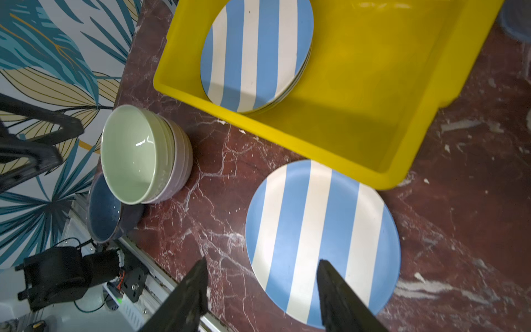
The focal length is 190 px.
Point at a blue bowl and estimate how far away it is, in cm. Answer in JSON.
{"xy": [106, 228], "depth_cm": 41.3}
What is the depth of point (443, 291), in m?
0.199
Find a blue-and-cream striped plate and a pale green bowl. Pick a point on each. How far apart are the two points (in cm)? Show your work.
Blue-and-cream striped plate: pixel (318, 216), depth: about 26.2 cm
Pale green bowl: pixel (137, 144), depth: about 35.5 cm
Difference across the image: about 33.1 cm
Depth difference = 35.5 - 26.2 = 9.3 cm
Total distance = sqrt(difference across the image^2 + depth difference^2) = sqrt(33.1^2 + 9.3^2) = 34.4 cm
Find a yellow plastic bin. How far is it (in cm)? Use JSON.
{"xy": [393, 56], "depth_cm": 24.1}
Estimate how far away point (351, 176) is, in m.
0.163
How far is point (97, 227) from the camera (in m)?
0.410
